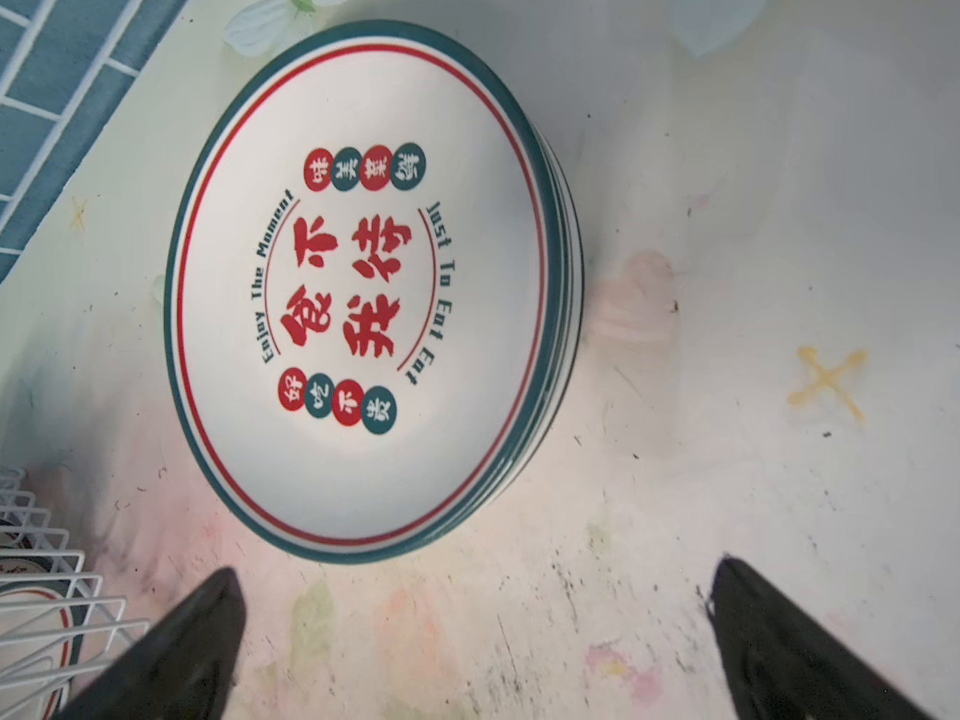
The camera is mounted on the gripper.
Suppose the right side of the image were blacked out. Would the yellow cross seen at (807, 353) be hidden?
A: yes
B: no
A
Turn this picture through a half turn: is the yellow cross then on the right or left of it?
A: left
B: right
A
